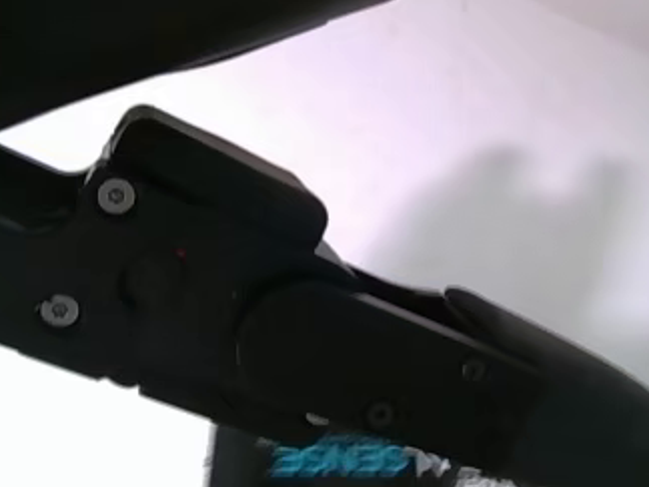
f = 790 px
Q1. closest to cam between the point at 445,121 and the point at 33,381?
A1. The point at 33,381.

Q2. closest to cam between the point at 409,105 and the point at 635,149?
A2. The point at 409,105.

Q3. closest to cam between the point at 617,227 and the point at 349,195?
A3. The point at 349,195.

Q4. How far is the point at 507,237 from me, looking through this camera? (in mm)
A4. 430mm.

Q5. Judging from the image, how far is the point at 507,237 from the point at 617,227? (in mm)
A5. 96mm.

